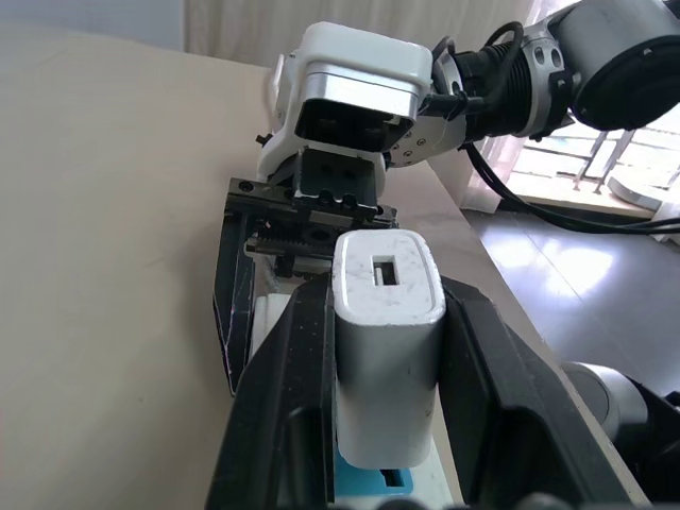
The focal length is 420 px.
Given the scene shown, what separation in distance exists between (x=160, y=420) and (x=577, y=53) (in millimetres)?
278

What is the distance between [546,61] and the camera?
0.756ft

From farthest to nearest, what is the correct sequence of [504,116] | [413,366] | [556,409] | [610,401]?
[610,401], [504,116], [413,366], [556,409]

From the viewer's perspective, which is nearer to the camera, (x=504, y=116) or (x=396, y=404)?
(x=396, y=404)

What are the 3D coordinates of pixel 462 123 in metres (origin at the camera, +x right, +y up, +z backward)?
(0.076, 0.083, -0.260)

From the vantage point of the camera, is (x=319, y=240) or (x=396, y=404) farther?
(x=319, y=240)

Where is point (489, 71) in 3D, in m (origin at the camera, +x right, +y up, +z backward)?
(0.084, 0.105, -0.236)

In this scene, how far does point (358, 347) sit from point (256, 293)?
0.103 metres

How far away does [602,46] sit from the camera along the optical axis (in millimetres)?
225

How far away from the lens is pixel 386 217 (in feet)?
0.622

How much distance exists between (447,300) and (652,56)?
0.726 feet

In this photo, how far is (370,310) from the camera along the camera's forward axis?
0.263 feet

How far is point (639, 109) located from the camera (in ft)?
0.776

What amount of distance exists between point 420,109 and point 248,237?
0.086 meters

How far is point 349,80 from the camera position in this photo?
0.440 feet

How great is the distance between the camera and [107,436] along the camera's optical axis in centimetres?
14.5

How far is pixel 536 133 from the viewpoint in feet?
0.863

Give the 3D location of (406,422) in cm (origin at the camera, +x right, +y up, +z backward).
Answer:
(1.5, -3.7, -9.2)

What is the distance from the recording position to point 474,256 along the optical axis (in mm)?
289

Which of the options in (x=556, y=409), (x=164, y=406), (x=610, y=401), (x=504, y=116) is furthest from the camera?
(x=610, y=401)

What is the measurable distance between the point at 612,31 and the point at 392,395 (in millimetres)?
244

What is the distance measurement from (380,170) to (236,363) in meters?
0.107
